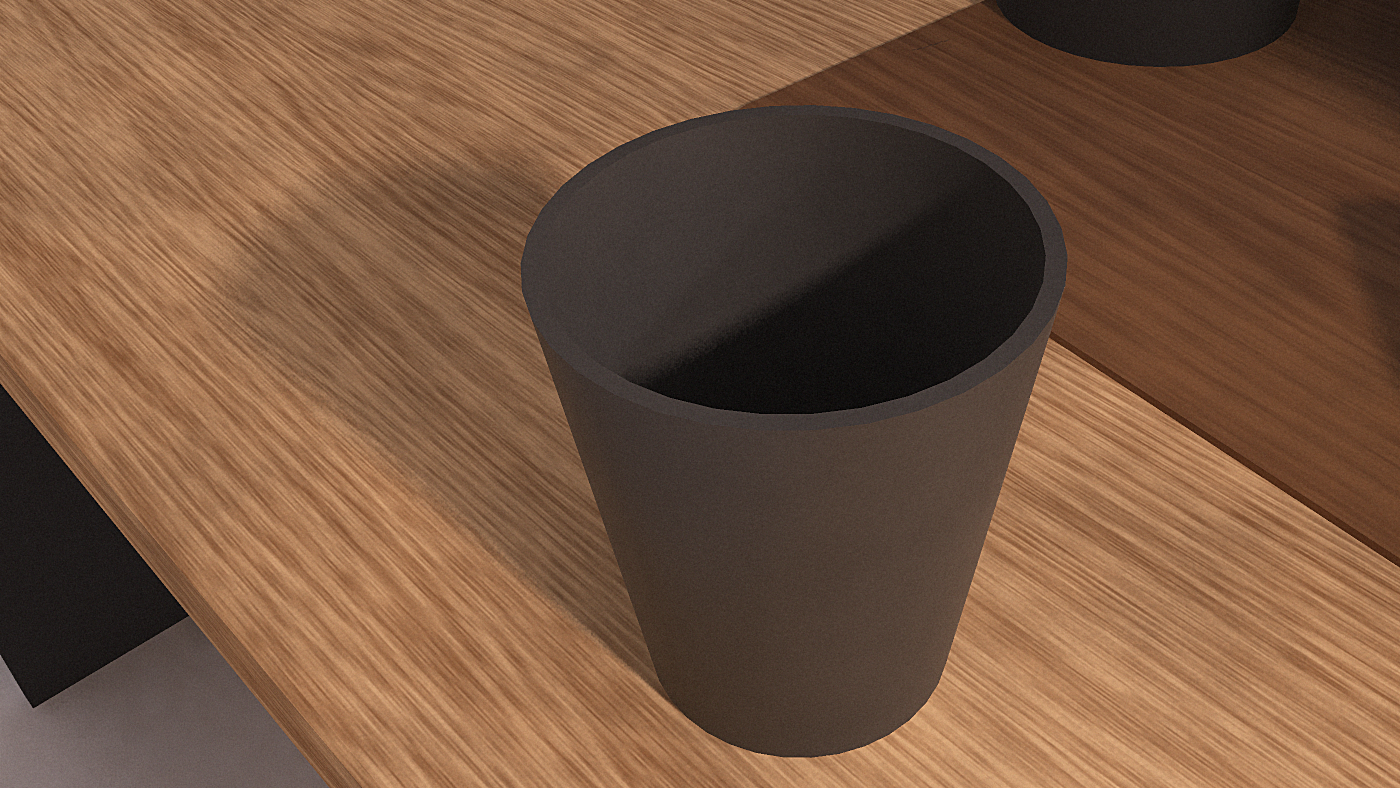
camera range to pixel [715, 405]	26 cm
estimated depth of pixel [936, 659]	24 cm
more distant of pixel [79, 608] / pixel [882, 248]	pixel [79, 608]
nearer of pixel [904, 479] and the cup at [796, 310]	pixel [904, 479]
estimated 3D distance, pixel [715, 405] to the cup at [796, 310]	2 cm
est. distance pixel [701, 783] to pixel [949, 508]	7 cm
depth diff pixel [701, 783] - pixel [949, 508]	4 cm
